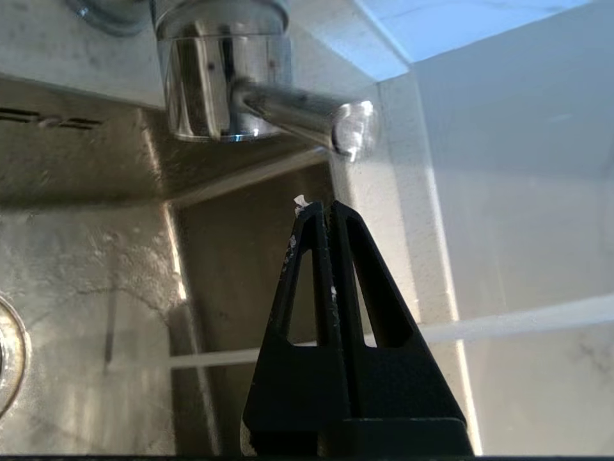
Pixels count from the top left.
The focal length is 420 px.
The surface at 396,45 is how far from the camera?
18.4 inches
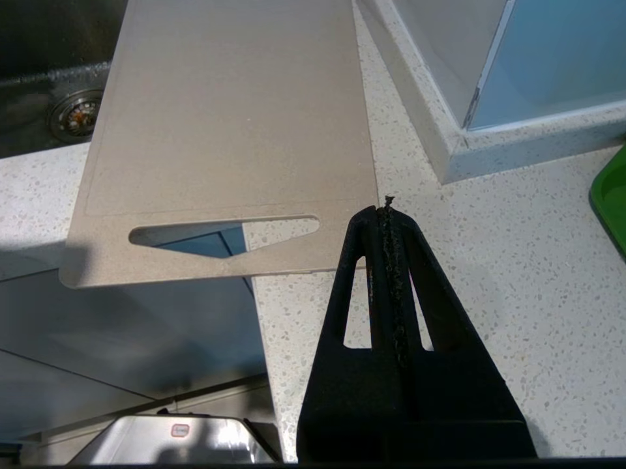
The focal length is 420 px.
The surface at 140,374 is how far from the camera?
30.5 inches
